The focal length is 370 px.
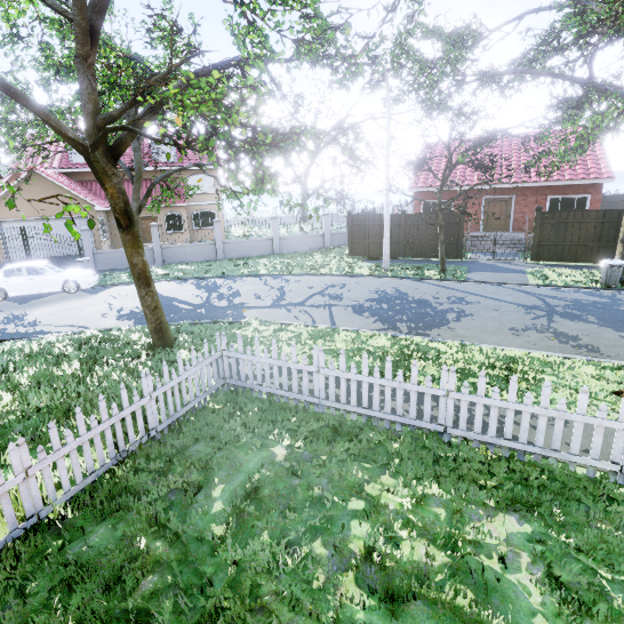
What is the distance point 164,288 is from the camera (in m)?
16.2

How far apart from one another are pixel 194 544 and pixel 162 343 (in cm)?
612

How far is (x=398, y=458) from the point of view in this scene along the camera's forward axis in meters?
5.16

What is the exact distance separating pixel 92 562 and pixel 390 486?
11.0 ft

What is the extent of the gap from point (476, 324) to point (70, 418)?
1000cm

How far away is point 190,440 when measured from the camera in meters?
5.48

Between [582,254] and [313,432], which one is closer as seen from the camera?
[313,432]

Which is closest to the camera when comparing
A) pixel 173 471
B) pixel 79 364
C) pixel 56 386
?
pixel 173 471

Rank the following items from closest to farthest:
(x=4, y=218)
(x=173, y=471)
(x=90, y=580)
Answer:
(x=90, y=580)
(x=173, y=471)
(x=4, y=218)

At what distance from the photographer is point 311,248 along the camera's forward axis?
81.8 ft

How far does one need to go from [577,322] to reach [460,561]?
9236 millimetres

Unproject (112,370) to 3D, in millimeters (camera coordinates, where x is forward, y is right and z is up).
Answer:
(8044, -4456, -1295)

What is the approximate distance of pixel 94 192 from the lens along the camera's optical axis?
26956 millimetres

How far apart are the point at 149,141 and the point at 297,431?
29.9 metres

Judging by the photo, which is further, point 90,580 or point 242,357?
point 242,357

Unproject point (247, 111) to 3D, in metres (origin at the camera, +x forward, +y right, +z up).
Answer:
(12.30, -2.27, 7.03)

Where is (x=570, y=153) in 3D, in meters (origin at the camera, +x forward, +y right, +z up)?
(16.54, 11.57, 7.14)

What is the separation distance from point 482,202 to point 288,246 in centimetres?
1251

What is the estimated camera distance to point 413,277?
54.6 ft

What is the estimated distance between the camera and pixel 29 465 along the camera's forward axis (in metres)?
4.02

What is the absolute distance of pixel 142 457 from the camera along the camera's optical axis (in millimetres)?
5212

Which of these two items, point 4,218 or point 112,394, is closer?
point 112,394

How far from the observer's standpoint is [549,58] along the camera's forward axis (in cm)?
1515
